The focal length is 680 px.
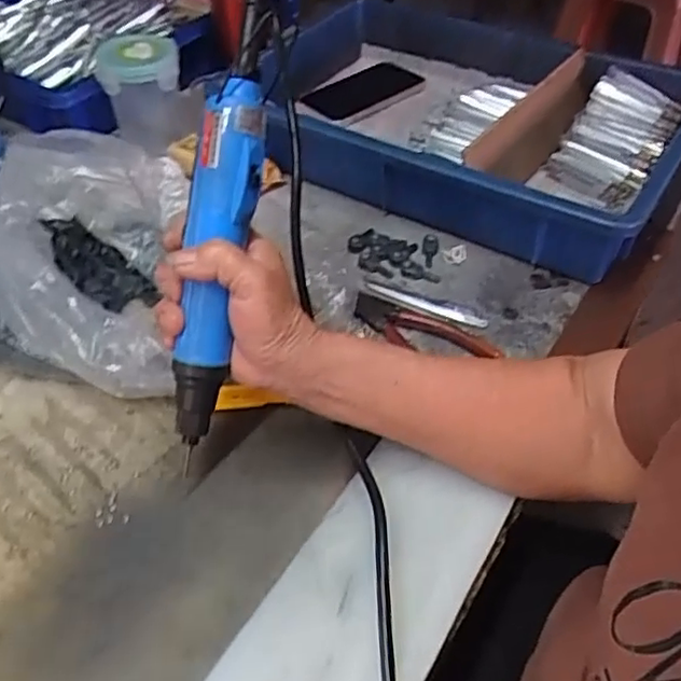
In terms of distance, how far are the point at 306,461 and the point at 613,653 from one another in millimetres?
215

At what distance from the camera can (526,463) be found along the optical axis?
395 millimetres

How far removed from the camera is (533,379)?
1.304ft

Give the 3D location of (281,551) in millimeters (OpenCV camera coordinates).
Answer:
(-35, 124, 407)

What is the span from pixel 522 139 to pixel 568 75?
85mm

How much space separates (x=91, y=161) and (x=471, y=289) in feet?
1.024

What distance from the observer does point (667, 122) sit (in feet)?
2.039

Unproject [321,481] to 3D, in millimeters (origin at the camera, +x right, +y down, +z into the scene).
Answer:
(-12, 89, 434)

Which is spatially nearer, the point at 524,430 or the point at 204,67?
the point at 524,430

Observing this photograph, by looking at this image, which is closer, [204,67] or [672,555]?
[672,555]

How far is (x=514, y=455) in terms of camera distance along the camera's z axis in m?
0.394

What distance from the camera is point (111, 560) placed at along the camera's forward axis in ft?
1.332

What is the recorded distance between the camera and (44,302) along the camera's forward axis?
0.467 m

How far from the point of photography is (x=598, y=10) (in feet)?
4.630

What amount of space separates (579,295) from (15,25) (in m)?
0.661

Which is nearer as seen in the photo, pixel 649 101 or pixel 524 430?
pixel 524 430

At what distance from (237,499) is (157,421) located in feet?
0.291

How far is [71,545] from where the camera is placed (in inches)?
16.33

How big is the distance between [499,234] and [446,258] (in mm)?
47

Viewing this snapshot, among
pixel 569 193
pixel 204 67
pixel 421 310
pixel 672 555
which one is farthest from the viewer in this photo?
pixel 204 67

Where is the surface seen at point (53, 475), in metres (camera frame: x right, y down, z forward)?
(-0.187, 0.088, 0.449)

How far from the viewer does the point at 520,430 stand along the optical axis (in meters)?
0.388

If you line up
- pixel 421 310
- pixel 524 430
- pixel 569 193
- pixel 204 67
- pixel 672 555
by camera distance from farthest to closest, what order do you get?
pixel 204 67
pixel 569 193
pixel 421 310
pixel 524 430
pixel 672 555
